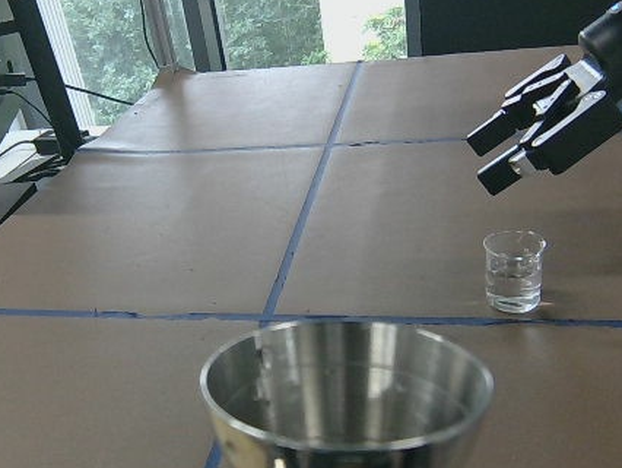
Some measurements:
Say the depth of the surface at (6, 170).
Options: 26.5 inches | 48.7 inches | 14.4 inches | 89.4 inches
48.7 inches
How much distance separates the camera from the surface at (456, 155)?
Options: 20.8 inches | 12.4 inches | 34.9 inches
34.9 inches
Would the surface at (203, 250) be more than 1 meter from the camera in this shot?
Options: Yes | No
No
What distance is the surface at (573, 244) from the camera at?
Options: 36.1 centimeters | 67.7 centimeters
67.7 centimeters
